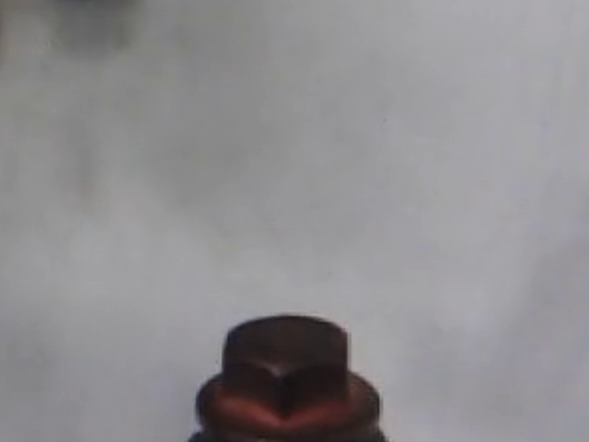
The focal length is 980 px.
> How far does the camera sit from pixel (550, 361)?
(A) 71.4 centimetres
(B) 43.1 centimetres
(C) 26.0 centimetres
(C)
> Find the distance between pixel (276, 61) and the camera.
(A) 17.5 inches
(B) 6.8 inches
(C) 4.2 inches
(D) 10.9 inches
(D)
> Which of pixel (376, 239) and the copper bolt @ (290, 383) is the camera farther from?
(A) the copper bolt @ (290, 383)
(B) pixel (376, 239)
(B)
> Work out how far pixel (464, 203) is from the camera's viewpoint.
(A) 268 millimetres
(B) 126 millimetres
(A)
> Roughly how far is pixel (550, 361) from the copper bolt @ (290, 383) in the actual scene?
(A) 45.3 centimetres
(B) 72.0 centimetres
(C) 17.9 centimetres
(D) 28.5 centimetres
(C)
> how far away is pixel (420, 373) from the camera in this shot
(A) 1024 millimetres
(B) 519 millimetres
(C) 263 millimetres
(C)
